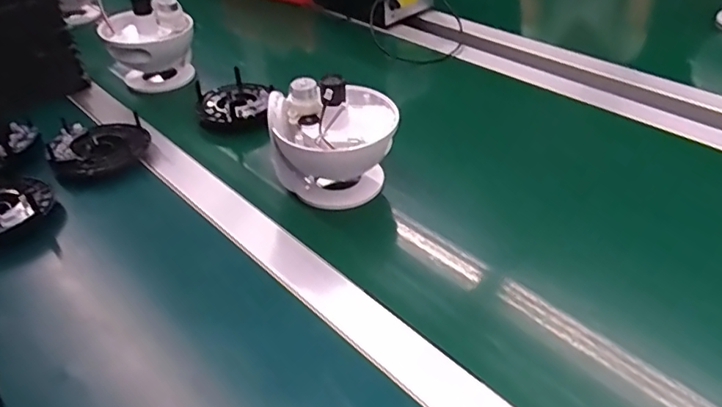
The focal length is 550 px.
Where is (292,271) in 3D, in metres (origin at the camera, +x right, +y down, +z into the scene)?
(-0.072, 0.071, 0.578)

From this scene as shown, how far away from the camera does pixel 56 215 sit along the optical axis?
532 mm

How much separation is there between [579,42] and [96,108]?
1477 mm

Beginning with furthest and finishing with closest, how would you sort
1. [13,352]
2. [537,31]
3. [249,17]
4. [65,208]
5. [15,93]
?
[537,31]
[249,17]
[15,93]
[65,208]
[13,352]

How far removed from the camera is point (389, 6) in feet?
2.75

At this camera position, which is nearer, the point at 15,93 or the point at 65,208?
the point at 65,208

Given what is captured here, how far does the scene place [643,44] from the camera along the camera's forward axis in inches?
61.45

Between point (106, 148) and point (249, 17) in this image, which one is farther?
point (249, 17)

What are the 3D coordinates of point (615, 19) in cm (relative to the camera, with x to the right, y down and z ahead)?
(74.2, -53.6, 160.8)

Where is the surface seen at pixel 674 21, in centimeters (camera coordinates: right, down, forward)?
(79.5, -46.0, 139.7)

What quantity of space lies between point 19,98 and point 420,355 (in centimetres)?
61.4

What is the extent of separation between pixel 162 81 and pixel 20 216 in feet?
1.06

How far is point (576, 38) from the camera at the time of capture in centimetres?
173.3

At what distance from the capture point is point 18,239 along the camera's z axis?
1.662ft

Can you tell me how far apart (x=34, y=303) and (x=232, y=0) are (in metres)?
0.76

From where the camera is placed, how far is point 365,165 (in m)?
0.51

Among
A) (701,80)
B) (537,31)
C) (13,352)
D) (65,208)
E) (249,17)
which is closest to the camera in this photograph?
(13,352)

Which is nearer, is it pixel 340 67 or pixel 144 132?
pixel 144 132

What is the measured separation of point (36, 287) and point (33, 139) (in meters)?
0.21

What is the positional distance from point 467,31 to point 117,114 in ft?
1.79

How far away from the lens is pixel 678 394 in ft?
1.17

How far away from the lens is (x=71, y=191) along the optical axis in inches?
22.07

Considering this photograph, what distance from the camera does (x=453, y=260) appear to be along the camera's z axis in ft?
1.51
